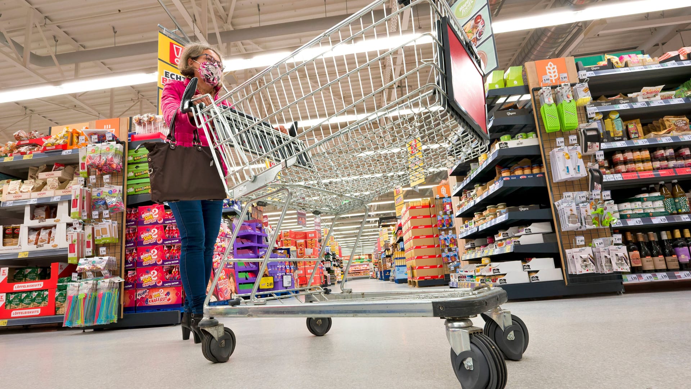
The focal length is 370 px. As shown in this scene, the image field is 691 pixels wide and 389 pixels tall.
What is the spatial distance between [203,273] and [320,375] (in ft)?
3.49

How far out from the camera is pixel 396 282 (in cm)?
1074

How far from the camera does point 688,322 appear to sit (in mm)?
1703

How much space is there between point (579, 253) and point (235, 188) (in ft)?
9.86

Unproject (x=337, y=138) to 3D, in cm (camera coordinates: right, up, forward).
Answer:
(-3, 20, 132)

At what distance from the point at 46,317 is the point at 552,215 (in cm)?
473

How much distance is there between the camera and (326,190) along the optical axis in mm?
1575

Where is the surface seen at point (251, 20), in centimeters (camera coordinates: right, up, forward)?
(-234, 433, 921)

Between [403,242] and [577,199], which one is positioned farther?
[403,242]

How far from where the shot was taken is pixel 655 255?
137 inches

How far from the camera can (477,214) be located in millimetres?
4371

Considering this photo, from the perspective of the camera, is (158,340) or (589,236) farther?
(589,236)

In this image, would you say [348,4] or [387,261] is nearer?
[348,4]

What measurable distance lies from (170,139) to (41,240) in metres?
2.68

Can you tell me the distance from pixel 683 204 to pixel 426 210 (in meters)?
3.99

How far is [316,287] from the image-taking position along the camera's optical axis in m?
2.15

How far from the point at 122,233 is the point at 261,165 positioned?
2525mm

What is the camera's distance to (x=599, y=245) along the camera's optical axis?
3.20 metres

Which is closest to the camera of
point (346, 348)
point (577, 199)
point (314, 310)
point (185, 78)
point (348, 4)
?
point (314, 310)

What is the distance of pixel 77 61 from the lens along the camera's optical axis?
8711 mm

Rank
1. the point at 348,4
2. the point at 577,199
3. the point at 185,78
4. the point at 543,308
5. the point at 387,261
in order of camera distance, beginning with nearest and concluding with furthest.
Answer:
1. the point at 185,78
2. the point at 543,308
3. the point at 577,199
4. the point at 348,4
5. the point at 387,261

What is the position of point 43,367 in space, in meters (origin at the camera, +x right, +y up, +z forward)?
(-1.39, -0.79, 1.69)

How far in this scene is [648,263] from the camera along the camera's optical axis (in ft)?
11.3
